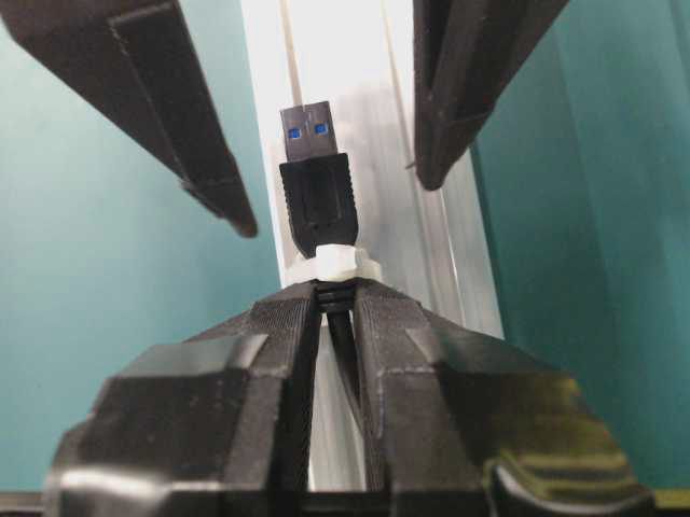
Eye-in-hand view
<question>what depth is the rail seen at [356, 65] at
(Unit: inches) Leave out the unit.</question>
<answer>8.6</answer>
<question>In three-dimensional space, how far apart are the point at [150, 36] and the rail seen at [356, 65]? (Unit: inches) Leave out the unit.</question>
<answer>5.1</answer>
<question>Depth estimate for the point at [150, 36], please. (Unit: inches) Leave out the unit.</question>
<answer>3.8</answer>
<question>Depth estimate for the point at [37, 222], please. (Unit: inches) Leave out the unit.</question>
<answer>8.8</answer>
